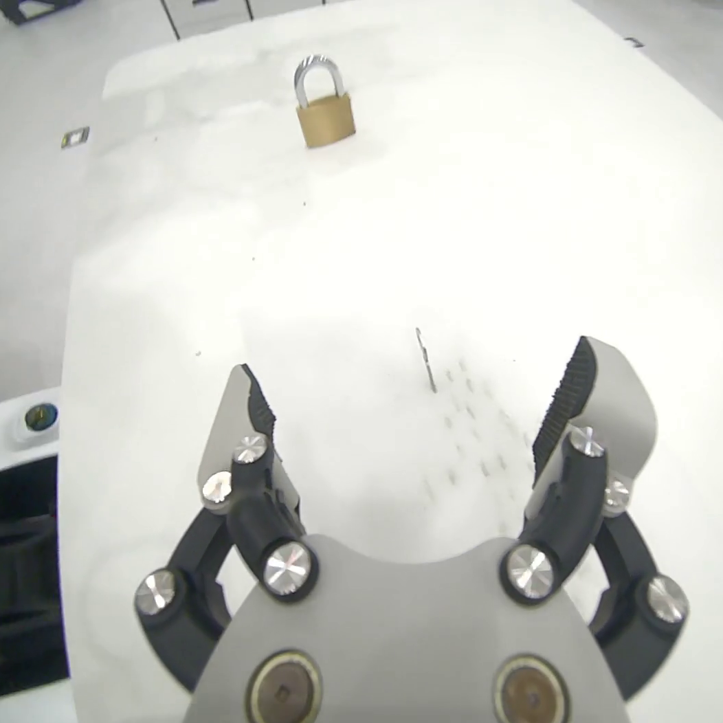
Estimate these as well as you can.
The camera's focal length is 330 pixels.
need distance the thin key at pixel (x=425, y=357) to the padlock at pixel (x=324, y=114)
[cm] approx. 22.2 centimetres
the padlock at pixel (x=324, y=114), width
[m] approx. 0.043 metres
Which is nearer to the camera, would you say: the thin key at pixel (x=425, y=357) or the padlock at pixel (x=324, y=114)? the thin key
